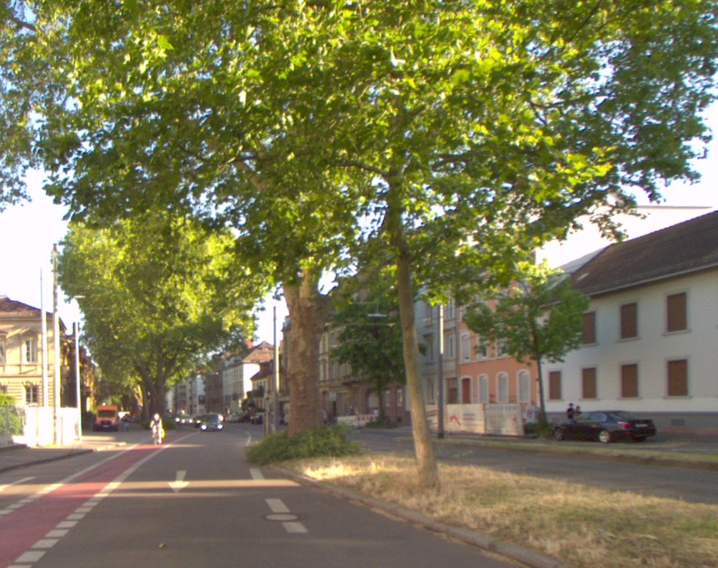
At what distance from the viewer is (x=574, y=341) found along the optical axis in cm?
3612

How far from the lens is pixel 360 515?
372 inches

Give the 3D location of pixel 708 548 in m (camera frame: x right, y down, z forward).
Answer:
(3.34, 2.70, 7.12)

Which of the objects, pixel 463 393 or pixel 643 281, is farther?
pixel 463 393

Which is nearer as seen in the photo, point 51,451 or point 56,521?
point 56,521

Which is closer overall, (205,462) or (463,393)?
(205,462)

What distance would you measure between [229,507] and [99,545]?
347 cm

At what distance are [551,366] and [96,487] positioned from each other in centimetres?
3629

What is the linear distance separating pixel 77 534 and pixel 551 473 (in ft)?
42.7

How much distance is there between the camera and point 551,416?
4414cm

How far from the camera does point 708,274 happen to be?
35816 millimetres

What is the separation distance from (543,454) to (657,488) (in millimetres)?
8730

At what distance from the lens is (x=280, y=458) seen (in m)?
16.9

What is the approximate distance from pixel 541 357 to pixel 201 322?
3155 cm

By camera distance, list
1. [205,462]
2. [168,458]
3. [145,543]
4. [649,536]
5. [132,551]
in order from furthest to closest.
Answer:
[168,458] → [205,462] → [649,536] → [145,543] → [132,551]

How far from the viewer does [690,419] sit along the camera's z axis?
35527mm

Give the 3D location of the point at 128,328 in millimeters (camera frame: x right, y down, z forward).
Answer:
(-21477, 3561, 55641)

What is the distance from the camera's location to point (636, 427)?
30969 mm

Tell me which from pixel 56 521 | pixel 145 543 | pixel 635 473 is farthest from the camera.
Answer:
pixel 635 473

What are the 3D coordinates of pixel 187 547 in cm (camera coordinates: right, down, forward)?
(-201, 312, 689)

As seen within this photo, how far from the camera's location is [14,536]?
24.0ft

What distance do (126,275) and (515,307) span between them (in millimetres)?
25390

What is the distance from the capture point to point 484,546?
281 inches
